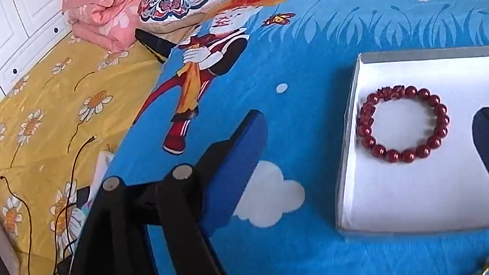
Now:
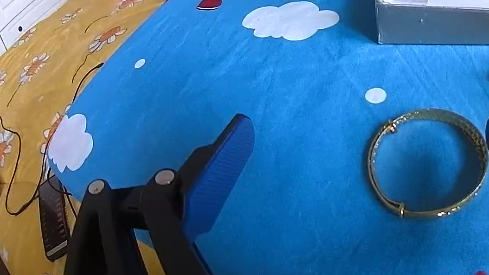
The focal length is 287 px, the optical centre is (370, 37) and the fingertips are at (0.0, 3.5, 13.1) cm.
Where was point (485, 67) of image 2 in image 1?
[457, 270]
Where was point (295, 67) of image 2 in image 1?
[264, 264]
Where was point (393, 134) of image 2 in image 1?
out of view
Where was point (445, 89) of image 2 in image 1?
out of view
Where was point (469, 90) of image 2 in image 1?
out of view
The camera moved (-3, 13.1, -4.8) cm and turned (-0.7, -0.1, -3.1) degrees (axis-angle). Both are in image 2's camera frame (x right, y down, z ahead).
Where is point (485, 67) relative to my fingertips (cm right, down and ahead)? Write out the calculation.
In image 1: (457, 270)
Lens distortion: too large to triangulate
Estimated depth ≈ 18.2 cm
Right of the camera ≈ 7.8 cm
Down from the camera ≈ 2.1 cm
Offset = (right, down, depth) - fingertips = (7.8, 2.1, 18.2) - (0.0, 3.5, 13.1) = (7.8, -1.4, 5.1) cm
Between the fingers? no
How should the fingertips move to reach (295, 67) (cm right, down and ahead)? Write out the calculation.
In image 1: (264, 264)
Lens distortion: too large to triangulate
Estimated depth ≈ 19.2 cm
Right of the camera = (x - centre x) * depth / focal length = (295 - 370) * 19.2 / 287 = -5.0 cm
Down from the camera = (y - centre y) * depth / focal length = (67 - 37) * 19.2 / 287 = 2.0 cm
Offset = (right, down, depth) - fingertips = (-5.0, 2.0, 19.2) - (0.0, 3.5, 13.1) = (-5.0, -1.5, 6.1) cm
Between the fingers? no
